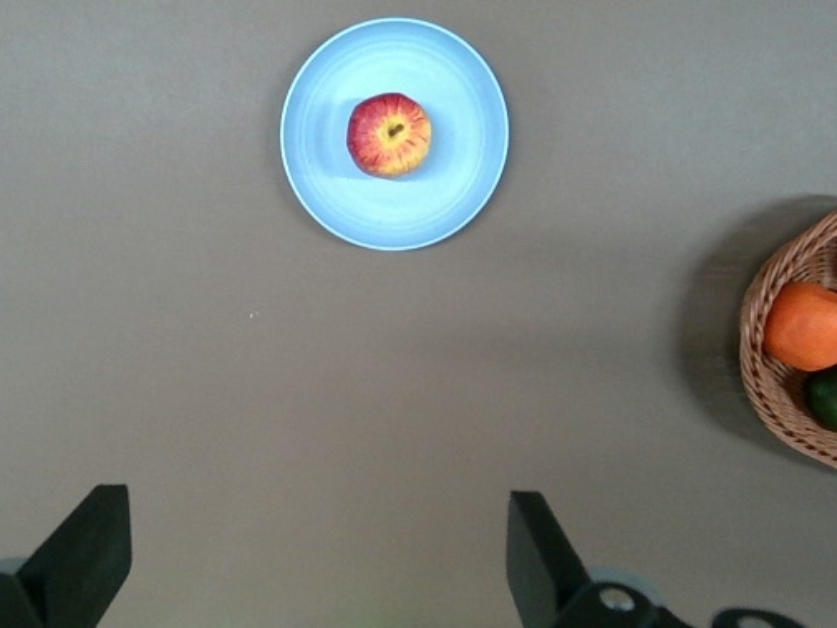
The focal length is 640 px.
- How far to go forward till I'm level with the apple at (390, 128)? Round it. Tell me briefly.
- Looks like 37 cm.
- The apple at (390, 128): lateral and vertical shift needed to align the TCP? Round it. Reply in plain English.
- 3 cm to the right and 16 cm up in the gripper frame.
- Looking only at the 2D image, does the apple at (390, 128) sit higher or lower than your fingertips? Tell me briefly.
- In the 2D image, the apple at (390, 128) appears higher than the fingertips.
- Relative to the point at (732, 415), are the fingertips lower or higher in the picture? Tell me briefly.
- In the picture, the fingertips appear lower than the point at (732, 415).
